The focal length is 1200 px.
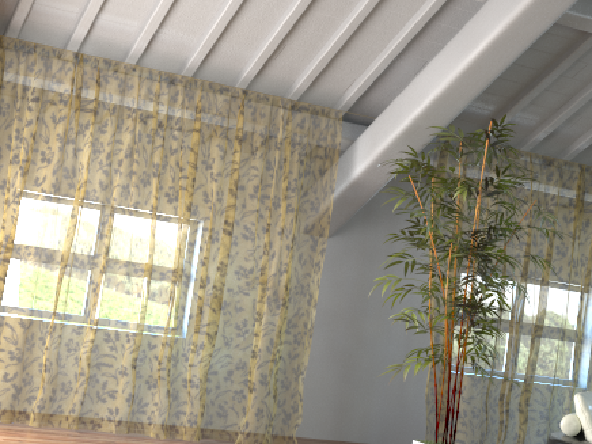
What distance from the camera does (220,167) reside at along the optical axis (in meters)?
14.3

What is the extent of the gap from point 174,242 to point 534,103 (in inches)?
239

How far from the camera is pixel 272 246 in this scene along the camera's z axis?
14.0 meters

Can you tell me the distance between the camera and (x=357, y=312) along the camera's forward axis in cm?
1015

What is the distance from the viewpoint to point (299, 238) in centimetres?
1384

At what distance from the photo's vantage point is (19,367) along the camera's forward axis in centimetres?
1436

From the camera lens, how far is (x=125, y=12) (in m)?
8.17

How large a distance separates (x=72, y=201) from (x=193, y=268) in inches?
72.6

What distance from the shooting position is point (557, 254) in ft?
47.4

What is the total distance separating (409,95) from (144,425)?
674cm

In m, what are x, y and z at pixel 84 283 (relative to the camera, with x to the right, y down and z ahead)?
(-2.51, 0.72, 14.45)

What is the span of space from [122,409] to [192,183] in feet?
23.7

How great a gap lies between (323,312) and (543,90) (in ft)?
8.41

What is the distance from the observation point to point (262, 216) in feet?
46.8

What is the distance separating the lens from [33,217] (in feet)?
48.9

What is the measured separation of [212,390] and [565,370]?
4189 mm

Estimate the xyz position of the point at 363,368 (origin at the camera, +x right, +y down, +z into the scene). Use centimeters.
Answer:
(57, 123, 1018)

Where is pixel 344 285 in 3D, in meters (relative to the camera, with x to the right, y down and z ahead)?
(0.40, 0.53, 10.10)
